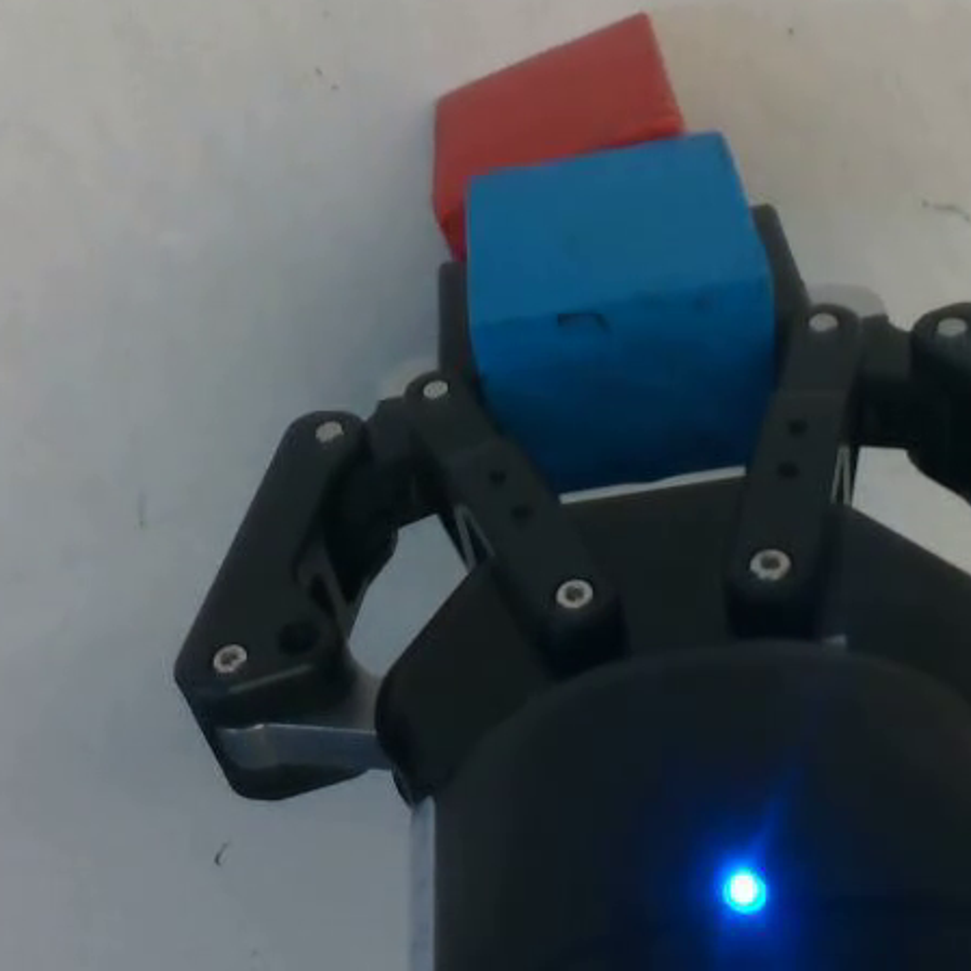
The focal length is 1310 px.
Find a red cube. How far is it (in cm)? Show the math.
Location: (552, 107)
Edge pixels: (434, 188), (663, 57)
Apparent size = √((663 - 434)² + (188 - 57)²) = 264 px
Real size ≈ 5.3 cm
Distance from the camera = focal length × real size / apparent size = 1310 × 5.3 / 264 = 26.3 cm
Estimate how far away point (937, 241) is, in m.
0.320
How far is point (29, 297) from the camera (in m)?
0.330
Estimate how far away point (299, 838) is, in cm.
48.5
